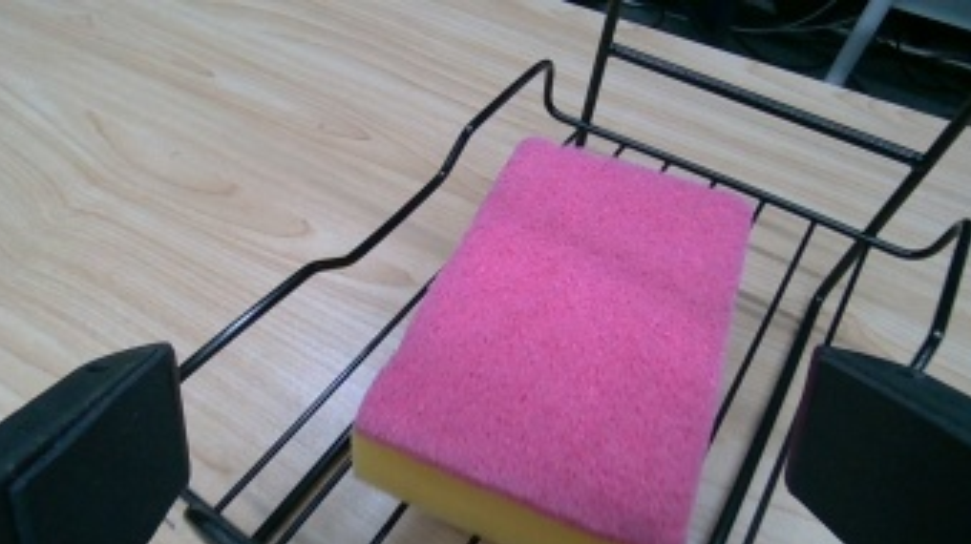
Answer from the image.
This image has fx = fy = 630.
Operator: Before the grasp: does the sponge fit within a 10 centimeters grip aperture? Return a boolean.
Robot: true
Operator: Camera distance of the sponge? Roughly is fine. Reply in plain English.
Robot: The estimated depth of the sponge from the camera is 13 centimeters.
